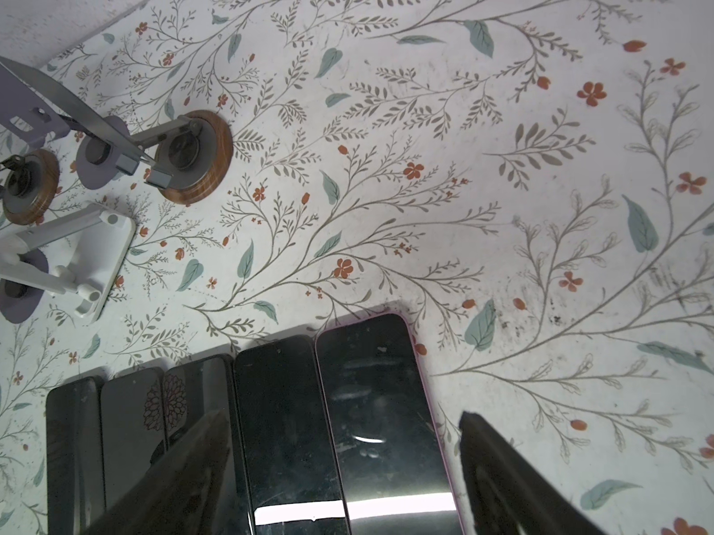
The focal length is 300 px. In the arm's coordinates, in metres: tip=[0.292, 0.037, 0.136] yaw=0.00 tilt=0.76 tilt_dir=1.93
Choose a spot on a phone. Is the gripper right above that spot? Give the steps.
Phone: pixel (398, 495)
Going straight down, the gripper lands at: (395, 379)
Gap right in the picture ~ -0.002 m
Gap up in the picture ~ -0.068 m
Picture right, in the arm's axes = (cos(yaw), sin(yaw)) = (cos(0.00), sin(0.00)) = (1.000, 0.000)
Picture up, in the arm's axes = (-sin(yaw), cos(yaw)) = (0.000, 1.000)
Move = gap right * picture right + gap up * picture up = -0.002 * (1.000, 0.000) + (-0.068) * (0.000, 1.000) = (-0.002, -0.068) m
Goal = tip + move = (0.292, 0.037) + (-0.002, -0.068) = (0.290, -0.031) m
Distance to move = sqrt((-0.002)**2 + (-0.068)**2) = 0.068 m
Lined up (within 0.02 m)? 0.068 >= 0.02, so no
